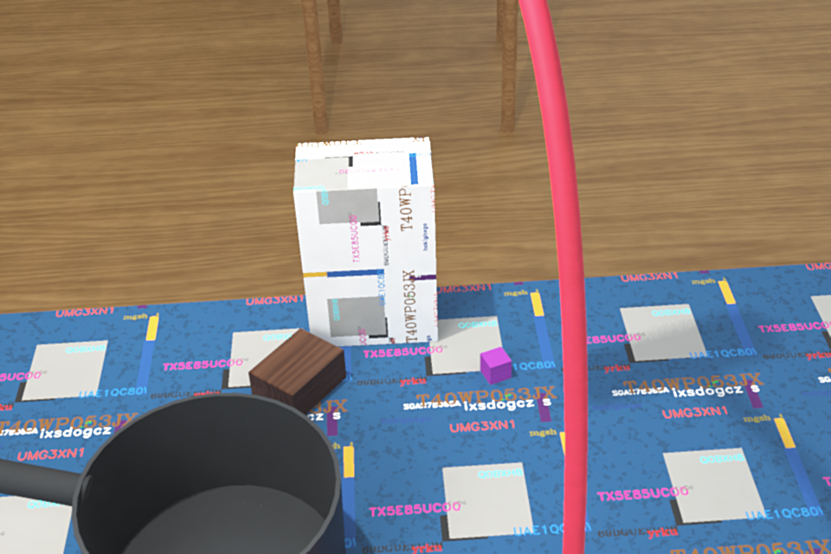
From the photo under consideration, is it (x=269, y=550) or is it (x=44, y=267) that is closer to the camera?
(x=269, y=550)

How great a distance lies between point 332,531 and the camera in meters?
0.732

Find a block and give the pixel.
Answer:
[299, 371]

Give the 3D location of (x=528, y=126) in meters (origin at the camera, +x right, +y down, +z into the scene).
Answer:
(0.230, -0.306, 2.384)

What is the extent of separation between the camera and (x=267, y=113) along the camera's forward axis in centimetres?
245.4

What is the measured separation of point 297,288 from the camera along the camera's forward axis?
6.597ft

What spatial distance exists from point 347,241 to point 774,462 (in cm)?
36.2

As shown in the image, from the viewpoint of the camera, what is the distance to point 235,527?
2.736 ft

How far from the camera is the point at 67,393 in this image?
3.114 feet

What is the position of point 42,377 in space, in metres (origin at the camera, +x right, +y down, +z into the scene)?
(-0.307, 0.083, 0.964)

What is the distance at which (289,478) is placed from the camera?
844 mm

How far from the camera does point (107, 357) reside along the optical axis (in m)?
0.980

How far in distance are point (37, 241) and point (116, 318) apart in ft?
3.937

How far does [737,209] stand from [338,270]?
1.385 m

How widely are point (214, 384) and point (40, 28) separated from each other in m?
2.080

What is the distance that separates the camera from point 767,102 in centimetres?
242.8

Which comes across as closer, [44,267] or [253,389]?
[253,389]

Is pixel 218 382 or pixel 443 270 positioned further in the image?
pixel 443 270
